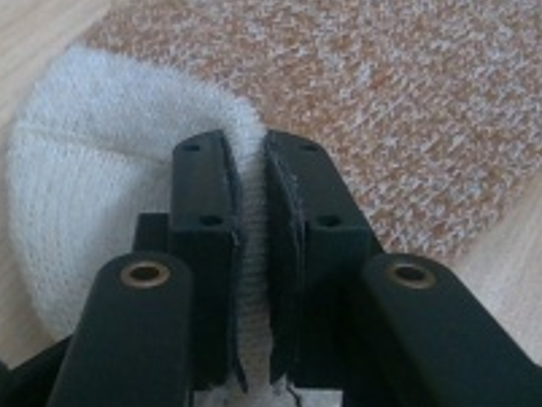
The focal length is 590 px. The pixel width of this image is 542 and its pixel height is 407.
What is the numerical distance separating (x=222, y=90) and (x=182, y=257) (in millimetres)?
47

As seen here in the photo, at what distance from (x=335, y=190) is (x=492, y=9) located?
4.03 inches

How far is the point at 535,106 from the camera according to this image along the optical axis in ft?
0.472

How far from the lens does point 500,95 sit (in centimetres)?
14.2

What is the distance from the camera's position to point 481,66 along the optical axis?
5.77 inches

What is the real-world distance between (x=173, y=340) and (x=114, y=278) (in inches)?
0.52

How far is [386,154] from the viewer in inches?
4.73

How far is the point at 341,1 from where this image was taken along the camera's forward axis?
145mm

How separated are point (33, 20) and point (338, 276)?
0.099 m

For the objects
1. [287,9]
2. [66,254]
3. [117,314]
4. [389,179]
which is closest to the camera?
[117,314]

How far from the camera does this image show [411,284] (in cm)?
7.3

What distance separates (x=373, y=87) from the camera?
13.0cm

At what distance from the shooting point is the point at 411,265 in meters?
0.076

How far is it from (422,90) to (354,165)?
3.1 centimetres

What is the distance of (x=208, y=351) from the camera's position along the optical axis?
0.079m

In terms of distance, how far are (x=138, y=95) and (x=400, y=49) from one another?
0.218 ft

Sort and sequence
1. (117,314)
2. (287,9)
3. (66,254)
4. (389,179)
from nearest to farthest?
(117,314), (66,254), (389,179), (287,9)

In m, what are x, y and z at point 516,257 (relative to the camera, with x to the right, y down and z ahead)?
(0.053, 0.012, 0.139)

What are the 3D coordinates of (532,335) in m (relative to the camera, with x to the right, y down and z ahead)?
(0.053, 0.027, 0.131)

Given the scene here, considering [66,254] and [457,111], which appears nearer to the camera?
[66,254]

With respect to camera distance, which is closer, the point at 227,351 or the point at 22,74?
the point at 227,351

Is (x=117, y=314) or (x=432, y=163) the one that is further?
(x=432, y=163)

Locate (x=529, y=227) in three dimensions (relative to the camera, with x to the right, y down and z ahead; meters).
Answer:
(0.058, 0.005, 0.142)
